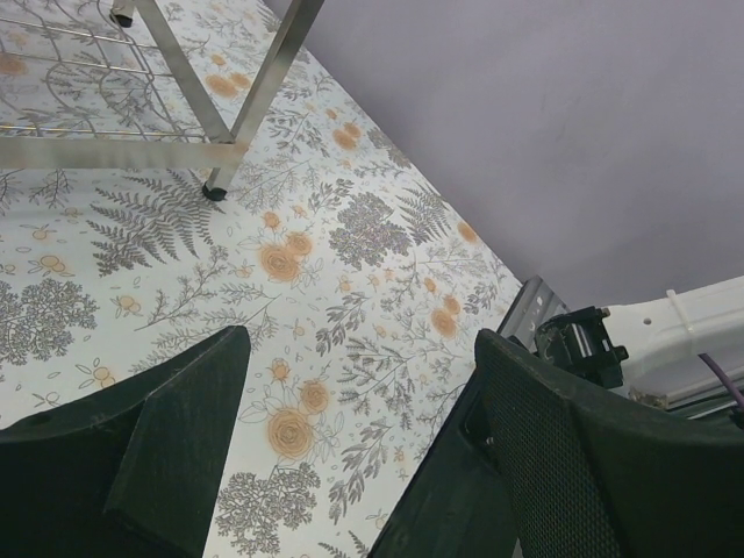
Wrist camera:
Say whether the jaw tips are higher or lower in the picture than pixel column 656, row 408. Higher.
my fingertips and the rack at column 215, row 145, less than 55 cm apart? Yes.
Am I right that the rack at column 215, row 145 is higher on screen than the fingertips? Yes.
